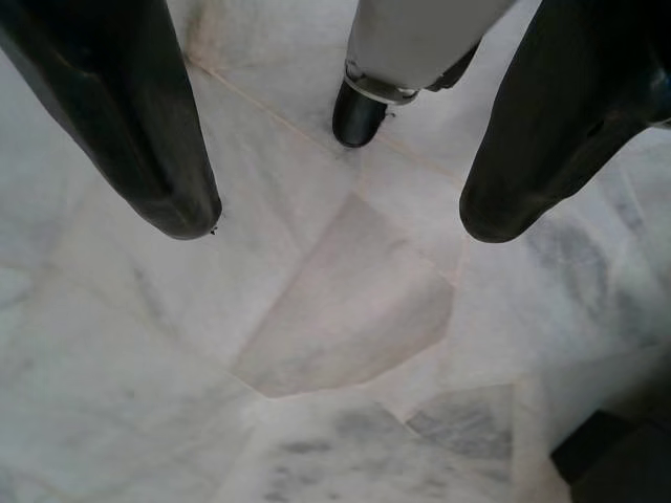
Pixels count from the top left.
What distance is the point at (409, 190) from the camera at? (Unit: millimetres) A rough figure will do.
628
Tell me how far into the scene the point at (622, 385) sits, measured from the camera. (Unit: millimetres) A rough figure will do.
725
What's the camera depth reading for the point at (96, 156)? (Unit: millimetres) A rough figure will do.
64
